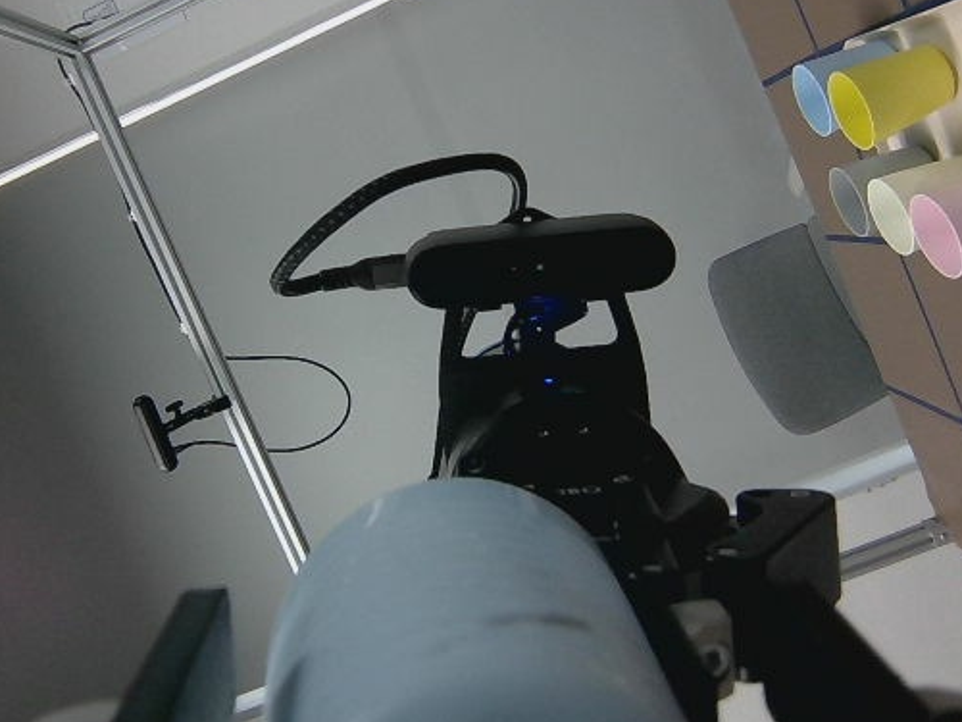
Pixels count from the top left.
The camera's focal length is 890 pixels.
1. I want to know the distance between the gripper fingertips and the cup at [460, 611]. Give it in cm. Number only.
3.6
